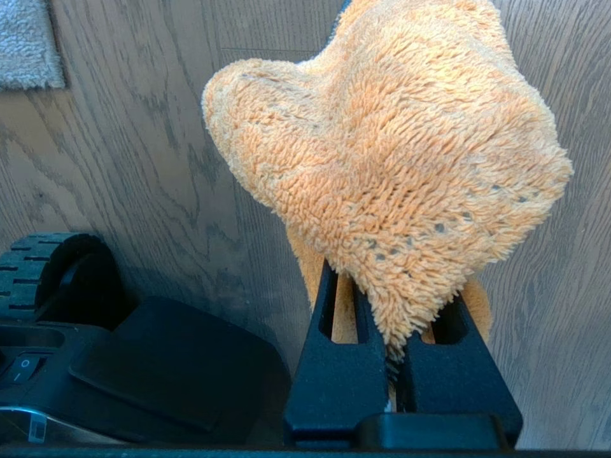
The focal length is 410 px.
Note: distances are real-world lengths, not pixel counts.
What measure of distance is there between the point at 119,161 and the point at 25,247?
12.0 cm

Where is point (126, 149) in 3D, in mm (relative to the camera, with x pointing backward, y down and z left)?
(-416, -77, 173)

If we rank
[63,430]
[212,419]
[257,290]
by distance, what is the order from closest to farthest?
[63,430]
[212,419]
[257,290]

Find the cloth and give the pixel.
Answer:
[389, 146]

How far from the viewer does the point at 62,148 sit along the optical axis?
43.1 cm

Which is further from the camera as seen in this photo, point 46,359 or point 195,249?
point 195,249

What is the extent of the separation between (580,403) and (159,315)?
460 millimetres

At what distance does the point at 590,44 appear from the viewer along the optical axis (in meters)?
0.260

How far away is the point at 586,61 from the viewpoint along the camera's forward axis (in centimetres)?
26.5

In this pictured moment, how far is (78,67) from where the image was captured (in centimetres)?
38.2

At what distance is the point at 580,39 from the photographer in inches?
10.27

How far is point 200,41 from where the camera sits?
1.143ft

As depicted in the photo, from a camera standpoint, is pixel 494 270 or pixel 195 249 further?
pixel 195 249

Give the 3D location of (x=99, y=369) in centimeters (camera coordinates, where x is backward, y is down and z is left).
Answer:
(-34.8, 11.5, 16.6)

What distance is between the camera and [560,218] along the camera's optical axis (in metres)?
0.322

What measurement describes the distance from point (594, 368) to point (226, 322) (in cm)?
40.0

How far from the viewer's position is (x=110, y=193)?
1.464ft
